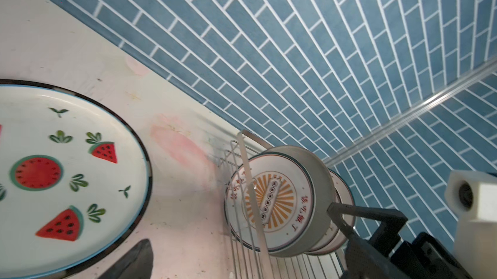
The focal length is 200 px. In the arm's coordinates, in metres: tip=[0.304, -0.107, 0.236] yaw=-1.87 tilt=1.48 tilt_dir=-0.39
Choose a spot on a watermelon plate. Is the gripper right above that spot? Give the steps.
Watermelon plate: pixel (50, 165)
Where the gripper would land: below the image
Error right in the image ≈ -0.109 m
Error up in the image ≈ 0.125 m
Image right, in the arm's axes = (cos(yaw), sin(yaw)) = (cos(-1.87), sin(-1.87)) = (-0.295, -0.956)
Image up, in the arm's axes = (-sin(yaw), cos(yaw)) = (0.956, -0.295)
Move = error right × image right + error up × image up = -0.109 × (-0.295, -0.956) + 0.125 × (0.956, -0.295) = (0.152, 0.067) m
New position = tip + move = (0.304, -0.107) + (0.152, 0.067) = (0.456, -0.040) m
Length of the move = √(0.152² + 0.067²) = 0.166 m
Lined up (within 0.02 m)? 0.166 ≥ 0.02, so no
